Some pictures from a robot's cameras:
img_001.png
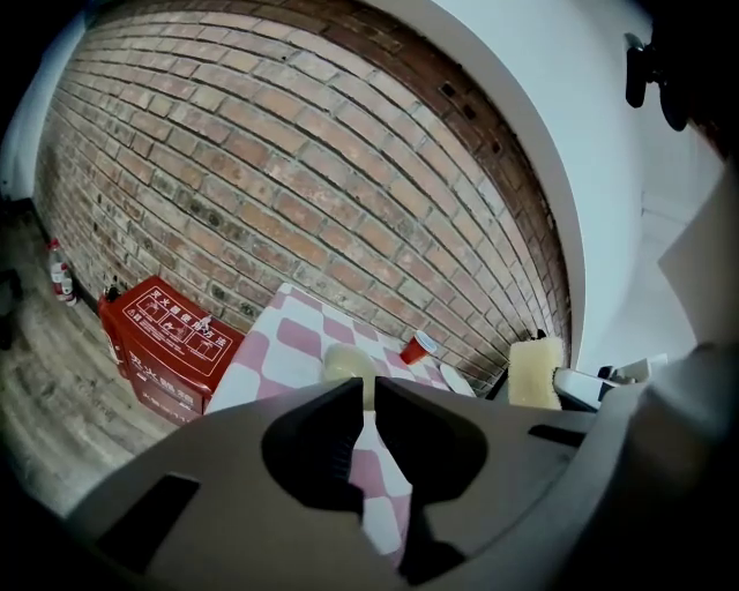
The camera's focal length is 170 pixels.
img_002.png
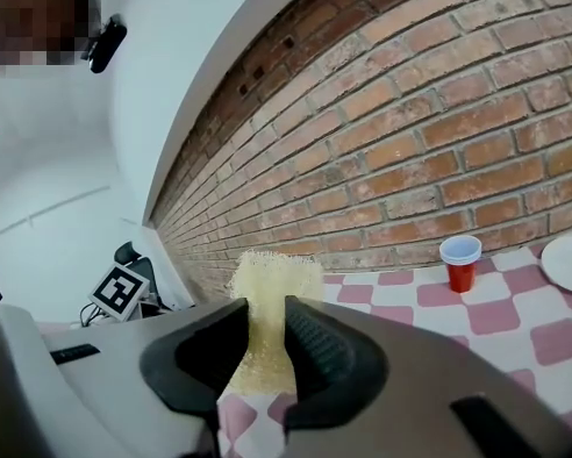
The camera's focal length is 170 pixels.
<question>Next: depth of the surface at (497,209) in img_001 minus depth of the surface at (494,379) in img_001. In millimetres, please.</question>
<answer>about -449 mm</answer>
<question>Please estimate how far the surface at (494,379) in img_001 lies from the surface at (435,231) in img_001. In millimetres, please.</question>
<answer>about 1013 mm</answer>
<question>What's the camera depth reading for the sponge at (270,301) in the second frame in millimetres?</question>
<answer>about 121 mm</answer>
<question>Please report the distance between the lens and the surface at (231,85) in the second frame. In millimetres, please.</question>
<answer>about 461 mm</answer>
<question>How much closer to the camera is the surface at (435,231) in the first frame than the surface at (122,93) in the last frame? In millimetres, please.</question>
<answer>220 mm</answer>
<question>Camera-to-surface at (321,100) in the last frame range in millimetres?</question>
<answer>about 353 mm</answer>
